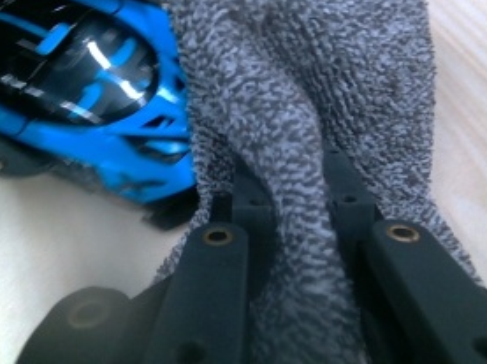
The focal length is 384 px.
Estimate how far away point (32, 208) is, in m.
0.131
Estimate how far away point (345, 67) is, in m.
0.093
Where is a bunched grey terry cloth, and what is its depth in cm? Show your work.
Position in the image: (303, 74)
Endpoints: (196, 169), (433, 123)
Size in the image = √((433 − 196)² + (169 − 123)²) = 241 px
Real size ≈ 6.5 cm
Distance = focal length × real size ÷ size in the image = 384 × 6.5 ÷ 241 = 10.4 cm
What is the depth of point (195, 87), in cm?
9.3
